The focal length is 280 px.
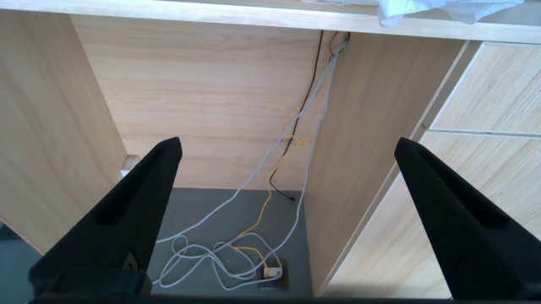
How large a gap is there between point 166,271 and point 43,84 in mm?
683

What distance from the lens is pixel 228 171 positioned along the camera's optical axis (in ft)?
3.738

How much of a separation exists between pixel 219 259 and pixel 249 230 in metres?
0.151

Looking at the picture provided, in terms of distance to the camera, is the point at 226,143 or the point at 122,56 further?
the point at 226,143

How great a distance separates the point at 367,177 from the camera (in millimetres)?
577

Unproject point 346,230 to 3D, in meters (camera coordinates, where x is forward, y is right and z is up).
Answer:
(0.689, 0.180, -0.172)

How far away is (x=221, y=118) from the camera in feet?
3.122

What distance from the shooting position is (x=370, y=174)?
0.560 meters

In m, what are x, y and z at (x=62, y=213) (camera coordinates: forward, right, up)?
(0.743, -0.543, -0.139)

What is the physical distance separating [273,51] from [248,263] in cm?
72.2

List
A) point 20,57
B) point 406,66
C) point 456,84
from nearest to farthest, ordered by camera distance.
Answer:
point 456,84, point 406,66, point 20,57

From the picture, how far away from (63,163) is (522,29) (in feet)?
2.979

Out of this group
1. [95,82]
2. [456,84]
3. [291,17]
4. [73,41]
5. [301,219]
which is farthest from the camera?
[301,219]

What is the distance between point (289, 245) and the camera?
1082 millimetres

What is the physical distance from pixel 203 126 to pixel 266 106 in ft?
0.762

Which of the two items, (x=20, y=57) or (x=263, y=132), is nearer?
(x=20, y=57)

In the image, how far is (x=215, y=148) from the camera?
1.048 meters

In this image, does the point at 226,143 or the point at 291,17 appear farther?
the point at 226,143

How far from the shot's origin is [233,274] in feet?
3.304

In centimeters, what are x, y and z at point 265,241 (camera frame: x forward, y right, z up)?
(107.9, -2.0, -31.1)

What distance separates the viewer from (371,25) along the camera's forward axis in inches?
11.25

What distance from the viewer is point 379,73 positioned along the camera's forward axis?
0.540 m

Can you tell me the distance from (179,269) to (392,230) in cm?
75.1
